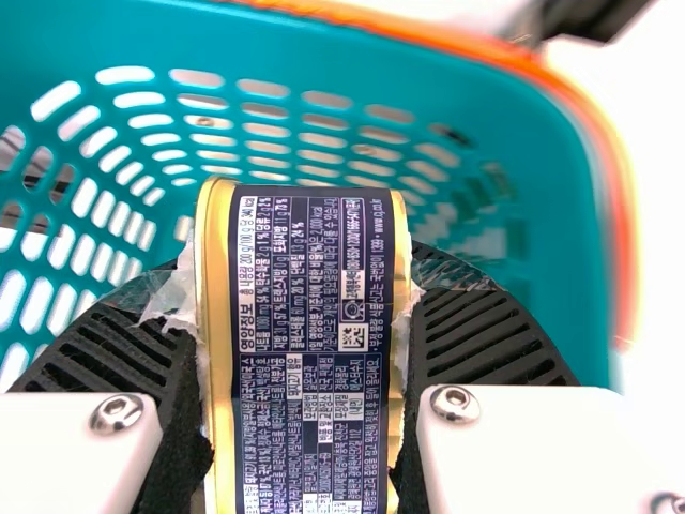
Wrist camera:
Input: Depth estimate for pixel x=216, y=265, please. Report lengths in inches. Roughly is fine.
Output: 4 inches.
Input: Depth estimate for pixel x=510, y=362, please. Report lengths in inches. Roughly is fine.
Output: 3 inches.
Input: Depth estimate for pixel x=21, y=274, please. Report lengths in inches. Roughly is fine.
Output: 8 inches.
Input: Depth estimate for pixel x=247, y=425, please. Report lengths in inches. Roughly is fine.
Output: 4 inches.
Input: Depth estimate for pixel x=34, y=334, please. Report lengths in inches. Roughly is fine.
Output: 8 inches.
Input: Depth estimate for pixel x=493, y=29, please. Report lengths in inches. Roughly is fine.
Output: 11 inches.
